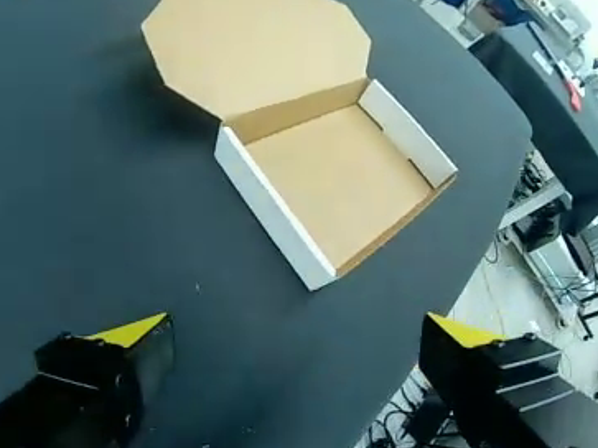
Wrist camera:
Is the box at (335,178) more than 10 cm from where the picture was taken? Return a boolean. true
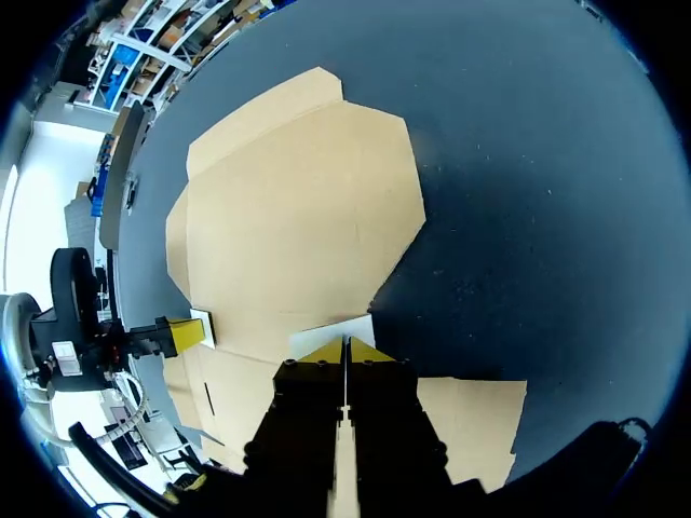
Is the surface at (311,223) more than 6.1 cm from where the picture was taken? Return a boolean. true
